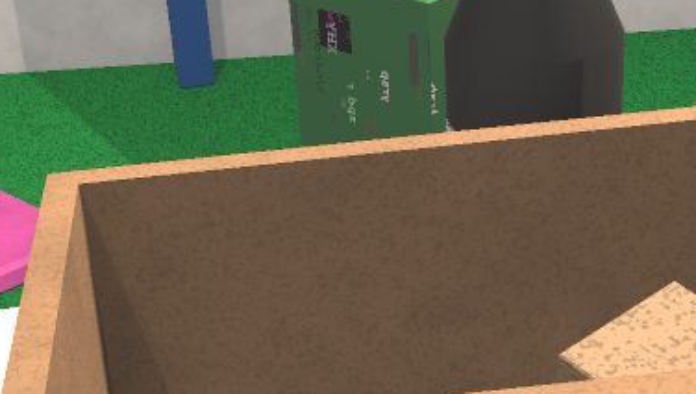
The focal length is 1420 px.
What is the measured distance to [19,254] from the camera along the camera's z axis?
4.872ft

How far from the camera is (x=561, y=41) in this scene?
0.58 meters

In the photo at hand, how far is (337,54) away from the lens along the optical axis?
706mm

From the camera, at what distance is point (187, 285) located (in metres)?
0.56

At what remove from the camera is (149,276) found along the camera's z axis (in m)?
0.56

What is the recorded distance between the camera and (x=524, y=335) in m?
0.59

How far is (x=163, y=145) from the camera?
294.9 centimetres

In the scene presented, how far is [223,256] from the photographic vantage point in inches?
22.10
